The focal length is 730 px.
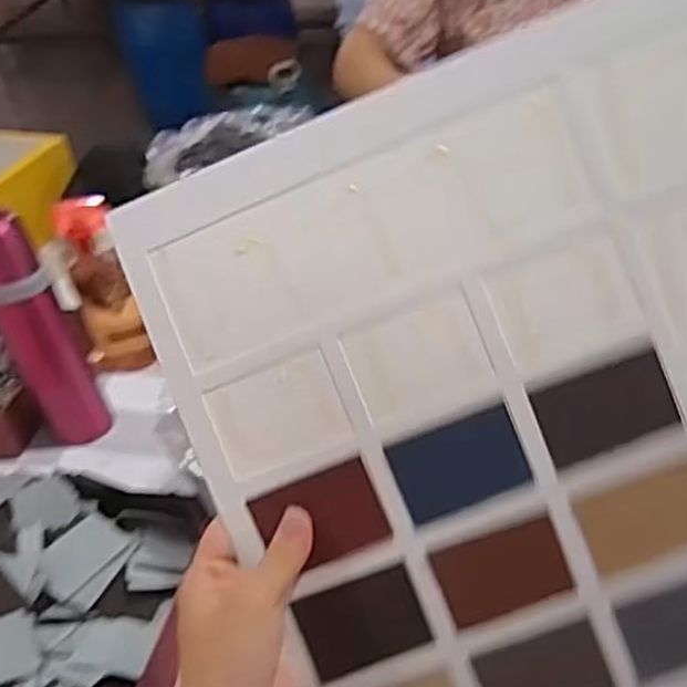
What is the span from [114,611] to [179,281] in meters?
0.342

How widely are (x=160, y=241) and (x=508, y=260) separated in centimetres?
18.3

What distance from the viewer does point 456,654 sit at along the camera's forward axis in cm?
35.4

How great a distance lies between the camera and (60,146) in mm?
1200

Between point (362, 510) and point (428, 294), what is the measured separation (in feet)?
0.383

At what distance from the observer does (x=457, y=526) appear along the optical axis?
36.3 centimetres

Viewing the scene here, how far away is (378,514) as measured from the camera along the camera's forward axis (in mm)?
373

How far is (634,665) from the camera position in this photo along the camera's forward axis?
335mm

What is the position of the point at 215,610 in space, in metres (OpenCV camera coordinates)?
(-0.060, 0.133, 0.356)

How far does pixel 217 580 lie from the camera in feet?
1.225

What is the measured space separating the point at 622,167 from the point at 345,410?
186 millimetres

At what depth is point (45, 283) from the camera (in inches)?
30.82

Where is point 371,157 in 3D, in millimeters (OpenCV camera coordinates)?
(19, -90, 391)

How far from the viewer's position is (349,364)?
0.384 m

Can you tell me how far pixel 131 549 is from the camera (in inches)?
25.41

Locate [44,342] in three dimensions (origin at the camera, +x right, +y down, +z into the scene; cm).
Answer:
(-28.2, 1.1, 79.4)

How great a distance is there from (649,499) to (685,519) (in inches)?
0.80

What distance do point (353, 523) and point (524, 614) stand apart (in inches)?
4.00
